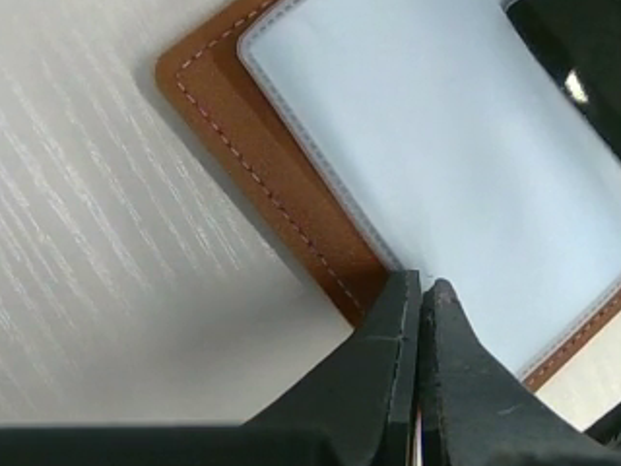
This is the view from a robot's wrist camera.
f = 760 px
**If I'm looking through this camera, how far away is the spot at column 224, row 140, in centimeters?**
It's roughly 13.7 cm from the lens.

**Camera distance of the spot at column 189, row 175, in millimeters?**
138 mm or so.

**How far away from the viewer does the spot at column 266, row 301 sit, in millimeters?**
I'd estimate 145 mm.

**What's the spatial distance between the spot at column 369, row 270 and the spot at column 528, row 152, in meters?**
Around 0.041 m, point to point.

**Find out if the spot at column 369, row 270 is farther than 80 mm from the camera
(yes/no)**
Yes

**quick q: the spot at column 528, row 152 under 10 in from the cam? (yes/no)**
Yes

